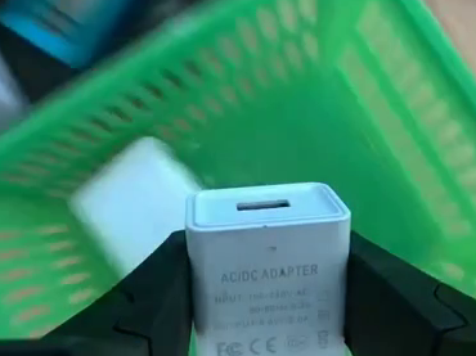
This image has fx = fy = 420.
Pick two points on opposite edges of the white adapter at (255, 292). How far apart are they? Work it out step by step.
True size: about 3.3 cm
Opposite edges: (195, 297), (345, 285)
Size in the image = sqrt((345 - 195)^2 + (297 - 285)^2) = 150 px
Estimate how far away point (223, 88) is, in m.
0.152
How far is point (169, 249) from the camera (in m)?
0.093
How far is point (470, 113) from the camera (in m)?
0.109
